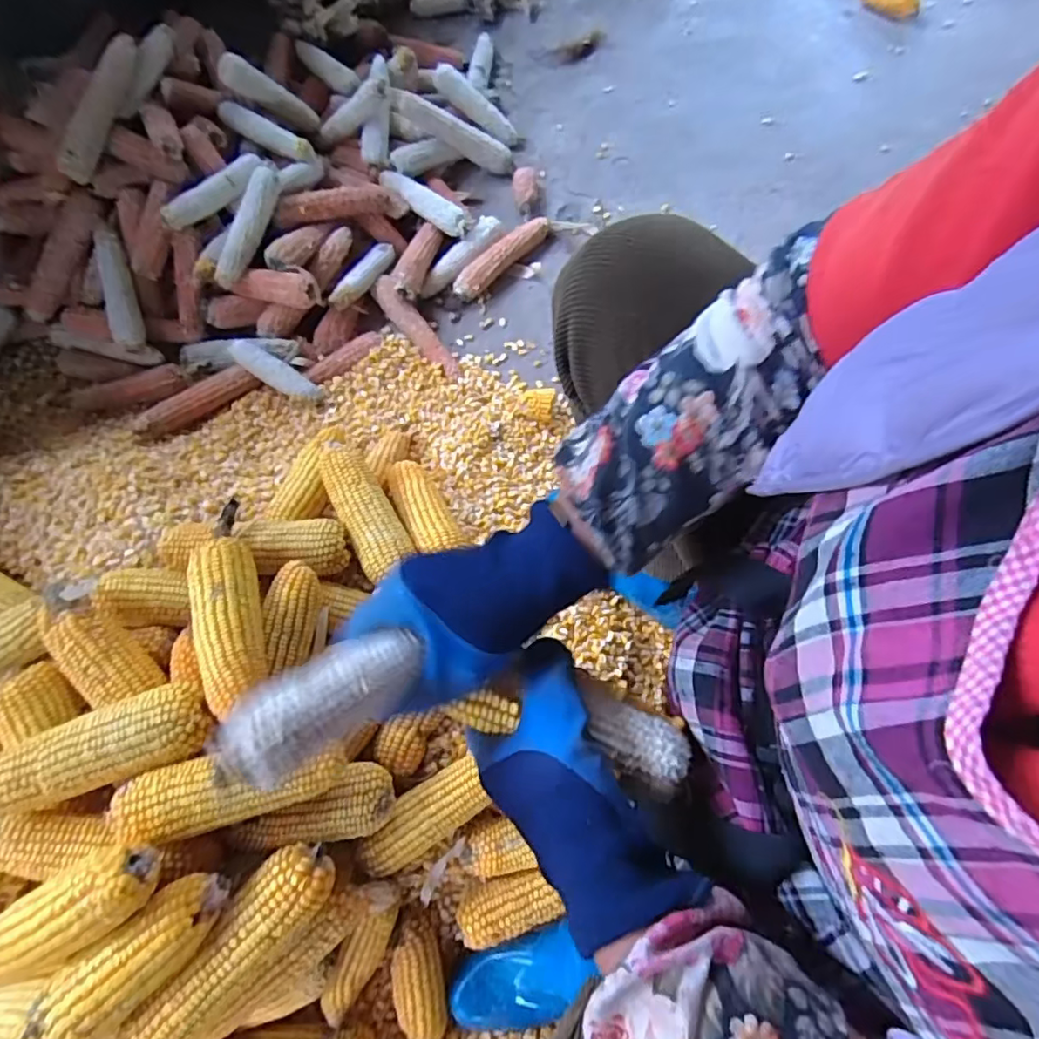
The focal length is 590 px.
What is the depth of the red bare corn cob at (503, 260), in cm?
95.3
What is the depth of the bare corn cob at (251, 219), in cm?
83.7
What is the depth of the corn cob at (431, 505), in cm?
71.3
